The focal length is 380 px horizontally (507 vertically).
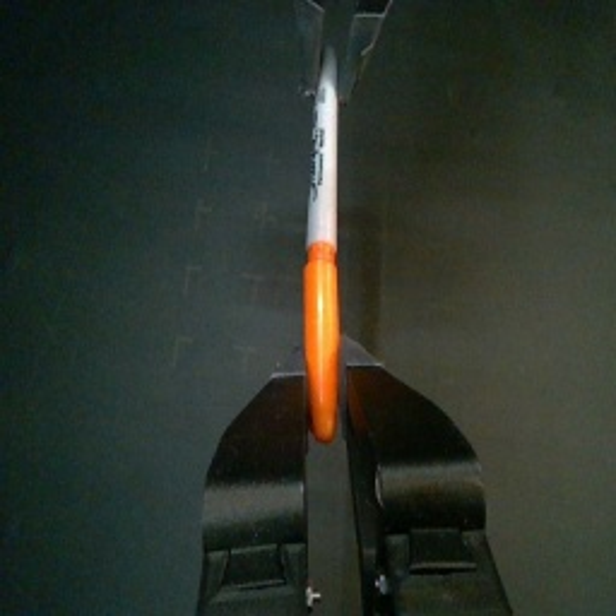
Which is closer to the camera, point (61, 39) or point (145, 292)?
point (145, 292)

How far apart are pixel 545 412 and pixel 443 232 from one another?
4.50 inches

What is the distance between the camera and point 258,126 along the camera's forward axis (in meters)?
0.296

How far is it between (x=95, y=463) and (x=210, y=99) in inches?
8.59

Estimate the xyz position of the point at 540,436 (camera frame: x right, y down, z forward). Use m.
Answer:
(0.153, 0.061, 0.246)

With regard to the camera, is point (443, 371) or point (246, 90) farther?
point (246, 90)

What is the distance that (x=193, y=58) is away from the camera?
12.23 inches

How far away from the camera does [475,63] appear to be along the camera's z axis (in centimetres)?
31.0

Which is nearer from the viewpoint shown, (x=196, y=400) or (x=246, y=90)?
(x=196, y=400)

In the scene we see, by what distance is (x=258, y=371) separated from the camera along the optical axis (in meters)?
0.254

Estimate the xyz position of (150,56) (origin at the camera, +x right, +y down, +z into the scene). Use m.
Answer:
(-0.131, -0.160, 0.311)

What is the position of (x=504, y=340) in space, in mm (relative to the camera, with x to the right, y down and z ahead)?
(136, 15, 259)

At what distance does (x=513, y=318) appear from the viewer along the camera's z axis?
0.263m

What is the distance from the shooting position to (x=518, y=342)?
25.9 cm

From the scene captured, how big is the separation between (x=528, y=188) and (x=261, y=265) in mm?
208

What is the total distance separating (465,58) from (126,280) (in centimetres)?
30.0

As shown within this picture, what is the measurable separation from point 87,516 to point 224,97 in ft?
0.808

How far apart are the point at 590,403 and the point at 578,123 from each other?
0.551 ft

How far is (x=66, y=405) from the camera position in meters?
0.248

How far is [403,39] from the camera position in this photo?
31.6 cm

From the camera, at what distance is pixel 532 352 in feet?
0.845
